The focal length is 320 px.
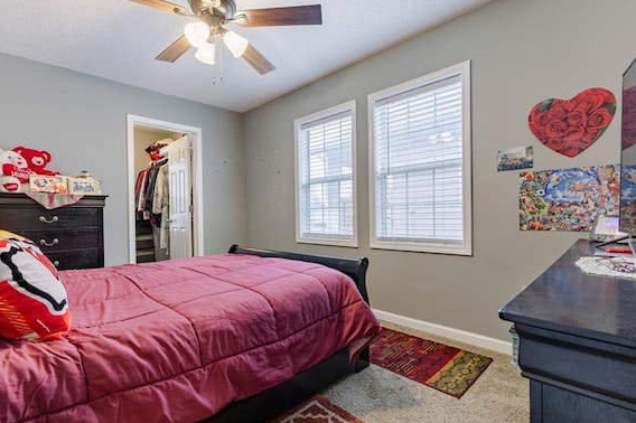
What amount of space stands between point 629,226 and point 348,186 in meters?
2.17

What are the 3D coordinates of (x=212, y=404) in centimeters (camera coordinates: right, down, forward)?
(-38, 70, 112)

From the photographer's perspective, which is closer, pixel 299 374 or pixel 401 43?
pixel 299 374

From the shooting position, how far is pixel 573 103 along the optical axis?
1.99 m

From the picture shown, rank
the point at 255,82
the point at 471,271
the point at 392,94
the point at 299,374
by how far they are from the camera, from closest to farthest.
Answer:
the point at 299,374
the point at 471,271
the point at 392,94
the point at 255,82

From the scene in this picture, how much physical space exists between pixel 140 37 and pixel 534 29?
2.88 m

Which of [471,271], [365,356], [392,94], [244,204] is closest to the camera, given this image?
[365,356]

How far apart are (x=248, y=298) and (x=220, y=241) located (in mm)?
2935

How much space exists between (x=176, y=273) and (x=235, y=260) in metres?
0.48

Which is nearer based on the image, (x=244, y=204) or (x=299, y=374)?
(x=299, y=374)

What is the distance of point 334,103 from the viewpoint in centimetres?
330

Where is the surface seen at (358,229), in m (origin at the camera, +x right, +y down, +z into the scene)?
(0.40, 0.18, 3.11)

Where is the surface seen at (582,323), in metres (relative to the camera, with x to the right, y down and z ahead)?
(0.49, 0.21, 0.59)

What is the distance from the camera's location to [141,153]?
16.8 ft

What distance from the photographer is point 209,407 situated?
3.64 feet

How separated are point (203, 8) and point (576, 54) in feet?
7.38

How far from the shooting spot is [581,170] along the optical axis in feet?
6.48

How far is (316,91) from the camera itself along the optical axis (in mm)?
3492

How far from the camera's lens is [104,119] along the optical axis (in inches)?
126

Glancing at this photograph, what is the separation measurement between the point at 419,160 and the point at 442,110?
427 mm

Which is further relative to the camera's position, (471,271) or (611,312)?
(471,271)

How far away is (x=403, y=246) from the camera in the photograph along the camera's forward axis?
110 inches

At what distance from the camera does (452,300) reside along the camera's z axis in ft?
8.18
